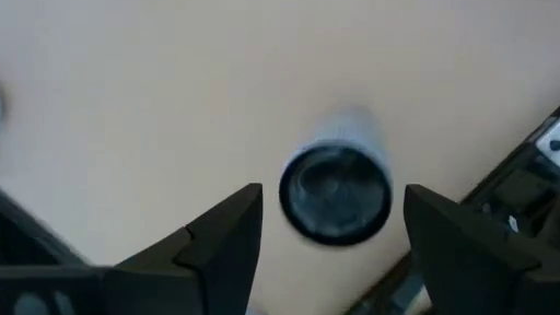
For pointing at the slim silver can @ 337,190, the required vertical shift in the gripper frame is down.
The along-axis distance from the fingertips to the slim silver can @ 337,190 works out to 4.5 cm.
